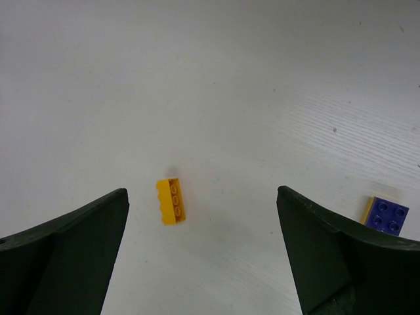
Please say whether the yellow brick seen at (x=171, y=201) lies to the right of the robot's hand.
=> No
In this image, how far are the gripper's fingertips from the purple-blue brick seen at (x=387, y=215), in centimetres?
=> It measures 23.3 centimetres.
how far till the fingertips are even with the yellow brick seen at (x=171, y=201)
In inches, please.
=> I'd say 4.1 inches.
